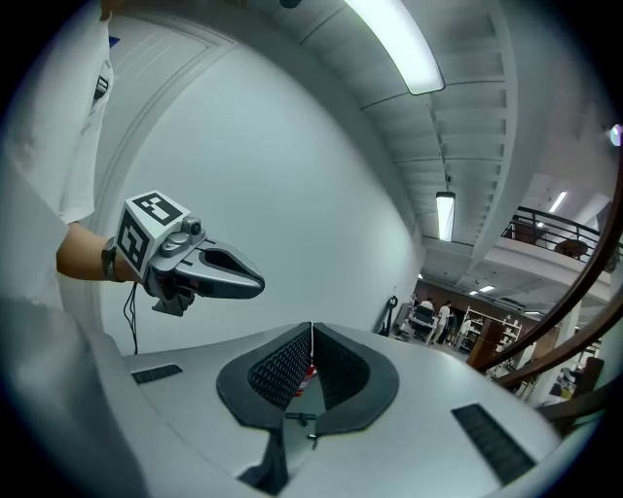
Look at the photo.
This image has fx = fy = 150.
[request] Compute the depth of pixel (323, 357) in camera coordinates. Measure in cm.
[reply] 9.1
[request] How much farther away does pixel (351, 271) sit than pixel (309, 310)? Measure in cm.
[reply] 24.2
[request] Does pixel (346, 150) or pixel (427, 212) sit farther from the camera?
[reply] pixel (427, 212)
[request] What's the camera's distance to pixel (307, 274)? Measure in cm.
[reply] 96.7
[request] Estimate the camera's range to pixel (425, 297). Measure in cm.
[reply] 511.7
